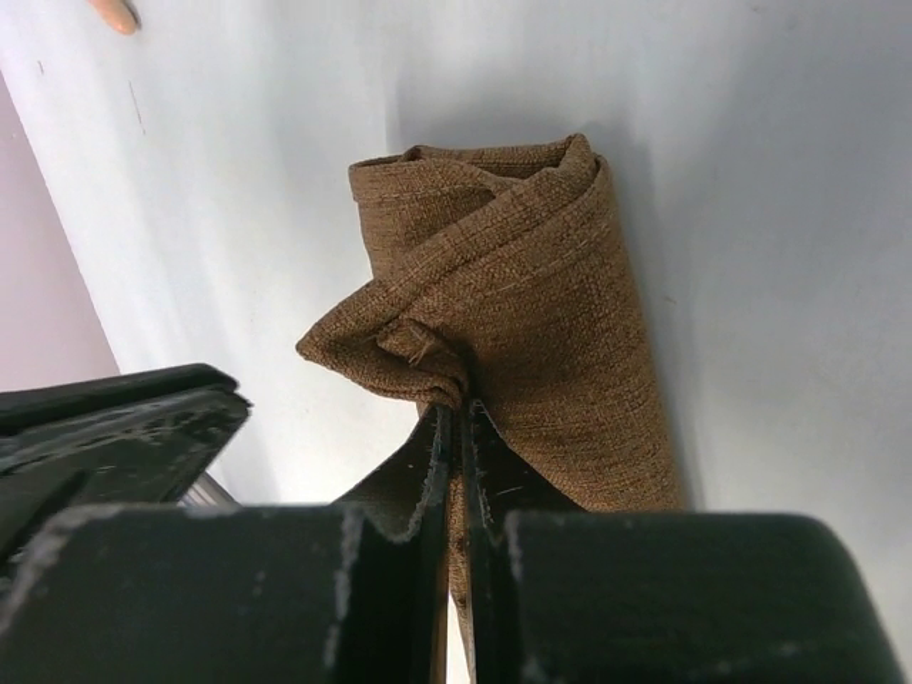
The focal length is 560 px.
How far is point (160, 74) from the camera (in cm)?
26.5
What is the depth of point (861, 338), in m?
0.12
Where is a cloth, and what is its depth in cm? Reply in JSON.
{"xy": [502, 291], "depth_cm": 13.1}
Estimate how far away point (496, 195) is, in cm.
12.9
